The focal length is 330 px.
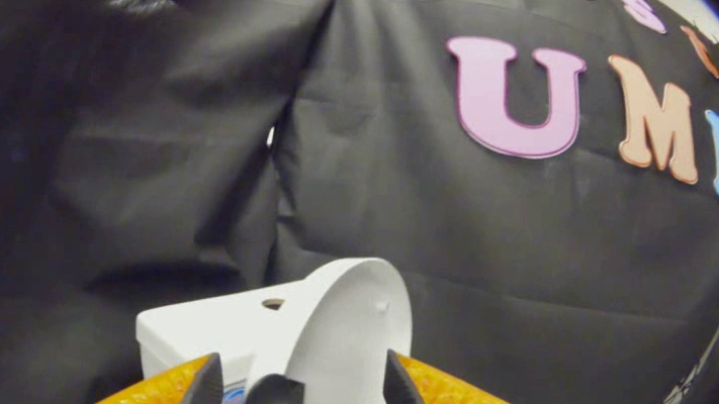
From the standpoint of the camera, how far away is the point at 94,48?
0.281 metres

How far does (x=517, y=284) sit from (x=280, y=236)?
0.502 metres

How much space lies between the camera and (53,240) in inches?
10.28

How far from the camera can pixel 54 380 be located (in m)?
0.203

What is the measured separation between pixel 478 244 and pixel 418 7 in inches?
25.10

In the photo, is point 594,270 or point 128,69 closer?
point 128,69

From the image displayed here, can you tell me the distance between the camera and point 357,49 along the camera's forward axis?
2.253ft

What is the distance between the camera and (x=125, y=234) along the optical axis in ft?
1.132

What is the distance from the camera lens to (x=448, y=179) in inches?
25.21

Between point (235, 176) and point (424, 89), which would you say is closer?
point (235, 176)

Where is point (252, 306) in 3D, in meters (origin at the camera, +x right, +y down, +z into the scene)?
(-0.121, 0.136, 0.346)

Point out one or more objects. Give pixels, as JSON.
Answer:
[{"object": "raised toilet lid", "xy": [348, 340]}, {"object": "tank", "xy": [196, 329]}]

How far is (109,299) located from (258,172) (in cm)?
39.5

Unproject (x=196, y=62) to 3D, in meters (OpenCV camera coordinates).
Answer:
(-0.244, -0.262, 0.434)

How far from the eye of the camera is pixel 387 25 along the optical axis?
2.232ft

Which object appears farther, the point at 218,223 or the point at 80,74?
the point at 218,223

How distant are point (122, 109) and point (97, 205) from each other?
152 millimetres

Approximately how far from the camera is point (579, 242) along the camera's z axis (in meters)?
0.561
